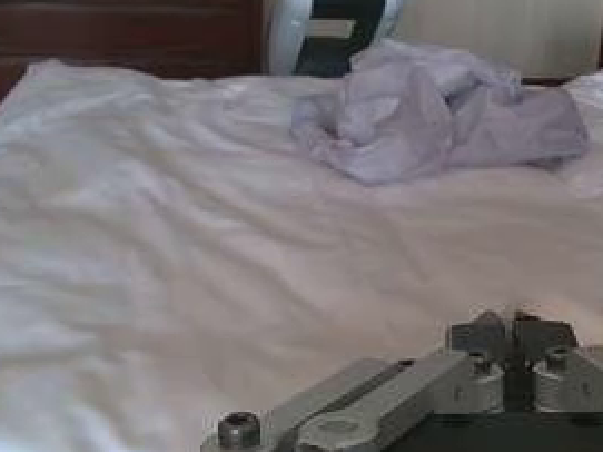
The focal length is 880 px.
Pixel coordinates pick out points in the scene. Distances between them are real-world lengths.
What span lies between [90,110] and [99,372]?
2.421 feet

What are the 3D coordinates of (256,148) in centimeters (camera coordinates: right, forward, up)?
(-6.0, 128.7, 11.3)

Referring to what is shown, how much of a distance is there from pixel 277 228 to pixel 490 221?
0.26 metres

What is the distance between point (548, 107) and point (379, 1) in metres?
0.73

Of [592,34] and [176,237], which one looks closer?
[176,237]

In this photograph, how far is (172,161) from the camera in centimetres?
123.9

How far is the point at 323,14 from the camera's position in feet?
6.29

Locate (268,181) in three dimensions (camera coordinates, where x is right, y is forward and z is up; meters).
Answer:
(-0.040, 1.169, 0.059)

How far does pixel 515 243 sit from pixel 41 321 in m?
0.51

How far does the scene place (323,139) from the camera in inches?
49.20

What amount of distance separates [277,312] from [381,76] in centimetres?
52.9

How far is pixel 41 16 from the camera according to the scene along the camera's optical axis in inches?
116.32

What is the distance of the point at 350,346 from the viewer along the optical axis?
789 mm

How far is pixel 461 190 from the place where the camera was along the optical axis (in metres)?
1.16

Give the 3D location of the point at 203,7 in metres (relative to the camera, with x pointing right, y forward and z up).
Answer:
(-0.327, 3.022, 0.744)

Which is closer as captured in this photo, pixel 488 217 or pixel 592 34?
pixel 488 217

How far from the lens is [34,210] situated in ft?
3.52

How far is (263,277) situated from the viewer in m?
0.92

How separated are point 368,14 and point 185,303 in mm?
1218

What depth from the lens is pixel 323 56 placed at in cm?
213.8
